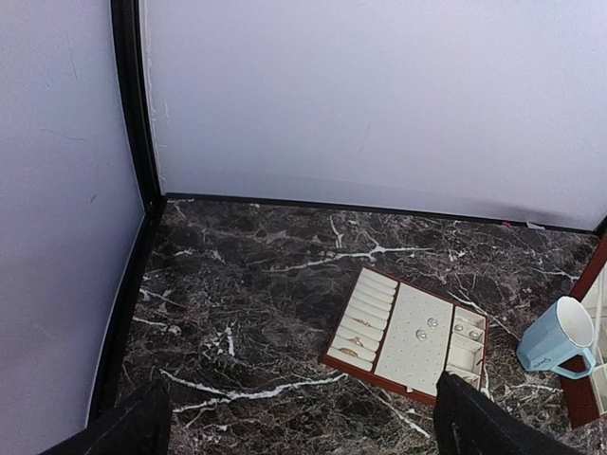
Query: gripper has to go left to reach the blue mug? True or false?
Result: False
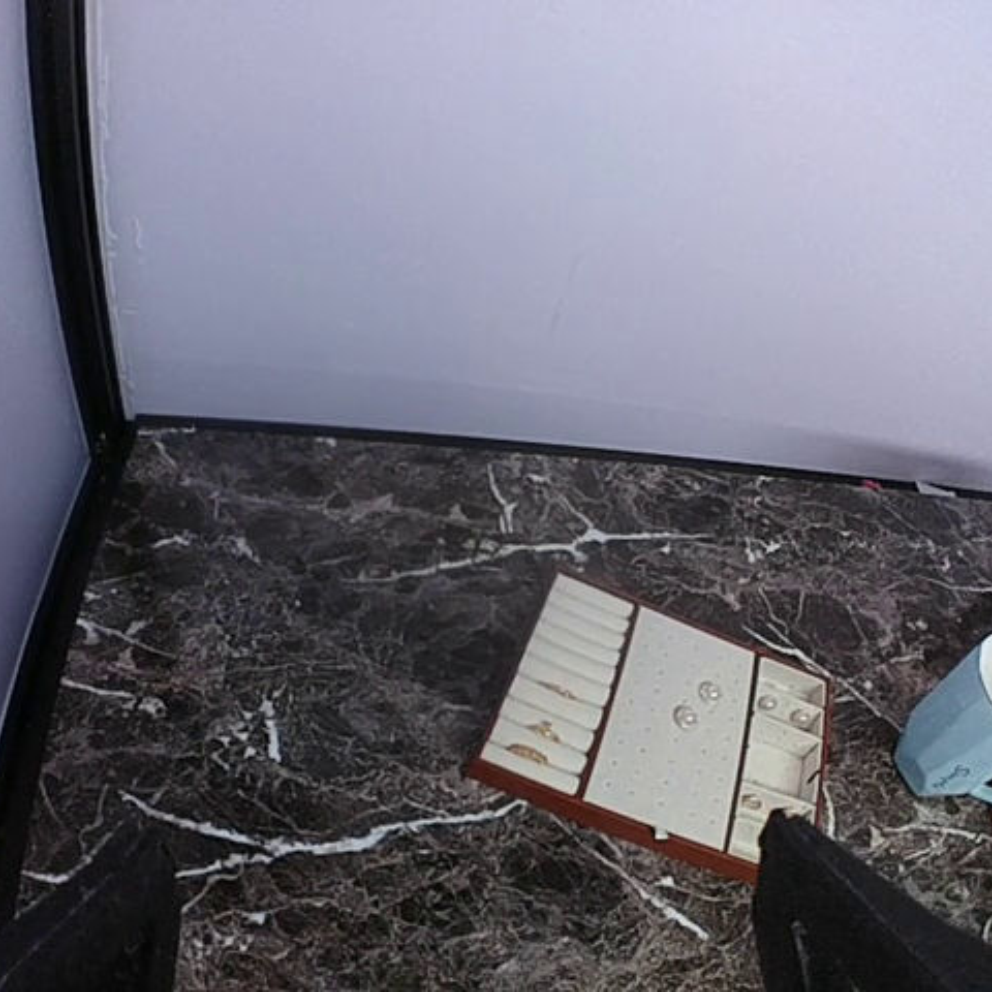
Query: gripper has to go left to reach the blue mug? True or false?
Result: False
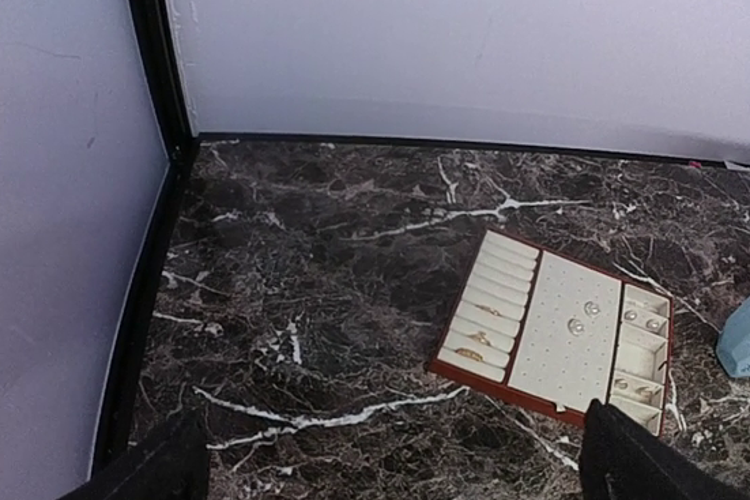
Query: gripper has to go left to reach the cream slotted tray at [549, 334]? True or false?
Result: False
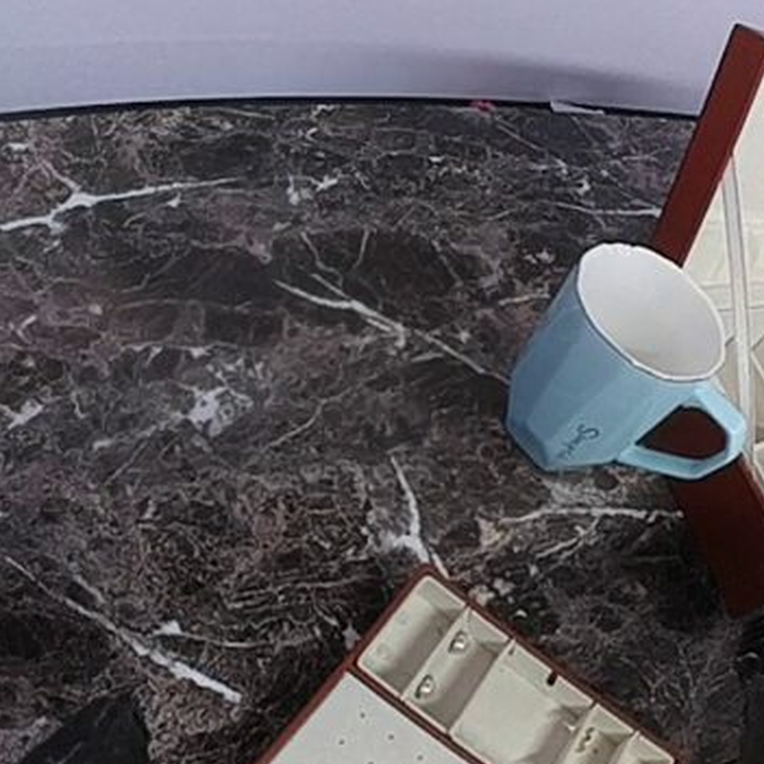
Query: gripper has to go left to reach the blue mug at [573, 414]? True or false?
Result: False
